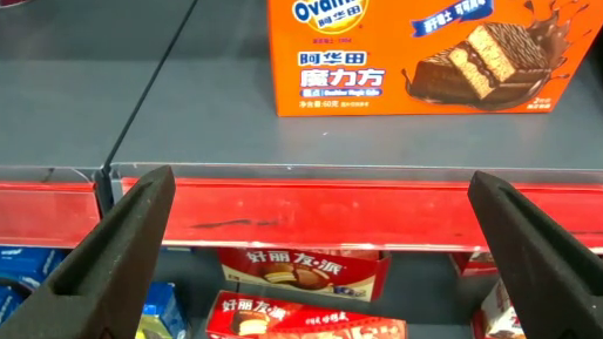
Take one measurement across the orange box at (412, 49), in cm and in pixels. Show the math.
Physical span ≈ 17.6 cm
Edge pixels: (271, 49), (588, 49)
Apparent span = 588 - 271 = 317 px
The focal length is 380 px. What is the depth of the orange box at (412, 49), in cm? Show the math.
Distance from the camera = focal length × physical span / apparent span = 380 × 17.6 / 317 = 21.1 cm
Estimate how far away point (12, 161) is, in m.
0.226
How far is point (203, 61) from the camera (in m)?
0.301
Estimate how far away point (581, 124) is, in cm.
23.8
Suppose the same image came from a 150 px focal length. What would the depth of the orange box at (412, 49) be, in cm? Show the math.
Distance from the camera = focal length × physical span / apparent span = 150 × 17.6 / 317 = 8.3 cm
